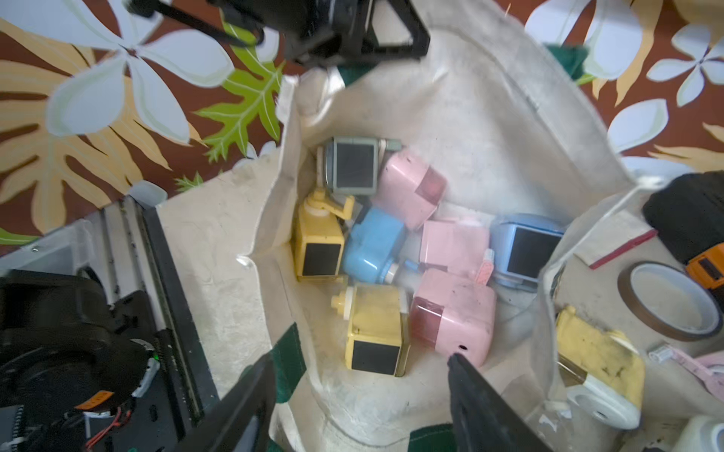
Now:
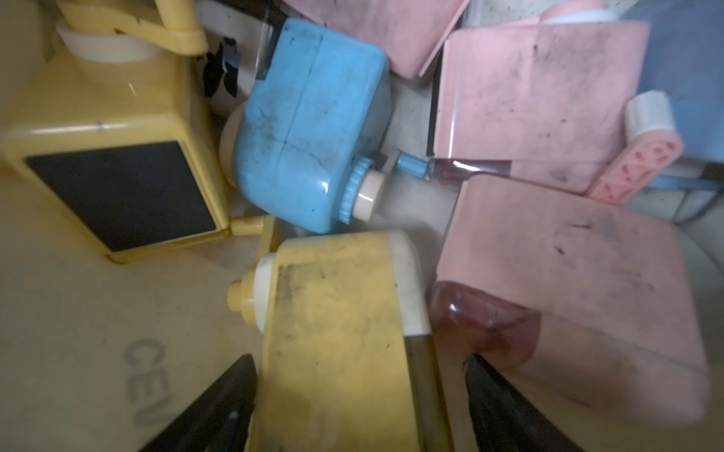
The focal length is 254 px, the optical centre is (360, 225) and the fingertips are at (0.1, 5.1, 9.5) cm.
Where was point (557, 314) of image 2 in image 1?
[449, 307]
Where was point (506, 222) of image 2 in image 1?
[438, 282]
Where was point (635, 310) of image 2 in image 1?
[473, 308]
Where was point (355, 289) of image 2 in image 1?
[384, 297]
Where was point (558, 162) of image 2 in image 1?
[463, 268]
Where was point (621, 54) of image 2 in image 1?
[481, 237]
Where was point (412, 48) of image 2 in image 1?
[413, 222]
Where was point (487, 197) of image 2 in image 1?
[432, 275]
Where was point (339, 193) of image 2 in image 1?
[381, 269]
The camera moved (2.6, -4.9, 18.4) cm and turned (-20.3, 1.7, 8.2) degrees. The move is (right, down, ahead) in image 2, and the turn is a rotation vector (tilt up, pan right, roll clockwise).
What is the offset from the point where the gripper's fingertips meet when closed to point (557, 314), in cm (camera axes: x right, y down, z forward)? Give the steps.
Match in image 1: (449, 307)
Lens distortion: small
Corrected for the turn = (449, 307) rotated by (20.3, -1.7, -8.2) degrees = (441, 202)
Shift in x = 441 - 557 = -116 px
Pixels from centre = 441 - 360 = 81 px
Depth = (focal length * move right - pixels from centre * move ahead) / shift = (254 * 2.6 - 81 * 18.4) / (-116) = (660.4 - 1490.4) / (-116) = -830 / (-116) = 7.2 cm
Right of the camera ~ 5.6 cm
Down from the camera ~ 2.3 cm
From the fingertips = (right, down, depth) - fingertips = (5.6, 2.3, 7.2) - (0.1, 5.1, 9.5) = (5.5, -2.8, -2.3) cm
Between the fingers? no
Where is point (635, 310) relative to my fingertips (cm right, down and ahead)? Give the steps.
Match in image 1: (473, 308)
Lens distortion: small
Corrected for the turn = (473, 308) rotated by (20.3, -1.7, -8.2) degrees = (464, 200)
Shift in x = 464 - 635 = -171 px
Pixels from centre = 464 - 360 = 104 px
Depth = (focal length * move right - pixels from centre * move ahead) / shift = (254 * 2.6 - 104 * 18.4) / (-171) = (660.4 - 1913.6) / (-171) = -1253.2 / (-171) = 7.3 cm
Right of the camera = (x - centre x) * depth / focal length = (635 - 360) * 7.3 / 254 = 7.9 cm
Down from the camera = (y - centre y) * depth / focal length = (310 - 225) * 7.3 / 254 = 2.4 cm
From the fingertips = (right, down, depth) - fingertips = (7.9, 2.4, 7.3) - (0.1, 5.1, 9.5) = (7.8, -2.7, -2.2) cm
Between the fingers? no
